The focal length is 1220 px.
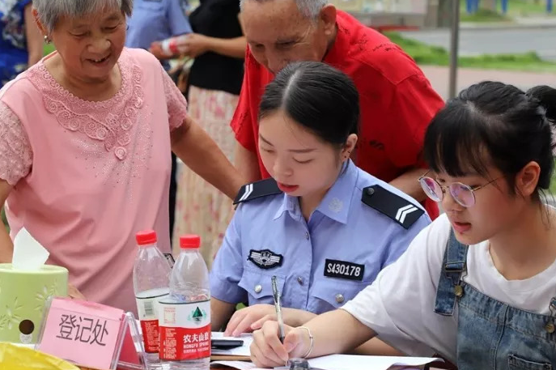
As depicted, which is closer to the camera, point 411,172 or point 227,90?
point 411,172

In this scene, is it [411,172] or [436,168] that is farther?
[411,172]

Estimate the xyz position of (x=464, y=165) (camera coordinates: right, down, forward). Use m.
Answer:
(0.34, -0.04, 2.23)

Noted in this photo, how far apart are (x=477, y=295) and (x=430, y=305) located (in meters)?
0.13

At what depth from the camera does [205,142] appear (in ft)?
10.6

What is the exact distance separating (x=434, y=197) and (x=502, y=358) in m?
0.32

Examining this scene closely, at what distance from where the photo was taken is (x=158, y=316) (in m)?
2.19

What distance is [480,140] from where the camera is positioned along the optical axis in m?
2.22

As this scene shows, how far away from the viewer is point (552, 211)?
231 centimetres

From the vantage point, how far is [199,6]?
5.96m

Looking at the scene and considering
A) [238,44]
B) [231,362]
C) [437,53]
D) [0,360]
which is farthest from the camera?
[437,53]

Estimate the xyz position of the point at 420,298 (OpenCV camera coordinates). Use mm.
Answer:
(280, 223, 2430)

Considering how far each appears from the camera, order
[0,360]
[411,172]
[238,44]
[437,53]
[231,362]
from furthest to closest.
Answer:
[437,53], [238,44], [411,172], [231,362], [0,360]

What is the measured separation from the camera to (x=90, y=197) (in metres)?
2.82

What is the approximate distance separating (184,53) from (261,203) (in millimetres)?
3115

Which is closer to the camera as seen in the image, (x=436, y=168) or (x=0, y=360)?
(x=0, y=360)

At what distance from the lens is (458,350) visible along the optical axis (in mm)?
2361

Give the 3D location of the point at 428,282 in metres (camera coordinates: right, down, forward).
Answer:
(0.30, 0.19, 2.44)

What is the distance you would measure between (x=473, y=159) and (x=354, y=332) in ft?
1.45

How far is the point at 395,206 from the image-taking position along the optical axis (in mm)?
2717

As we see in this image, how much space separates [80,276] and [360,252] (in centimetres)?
66

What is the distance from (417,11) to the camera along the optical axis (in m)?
6.01

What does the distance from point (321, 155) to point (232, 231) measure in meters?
0.34
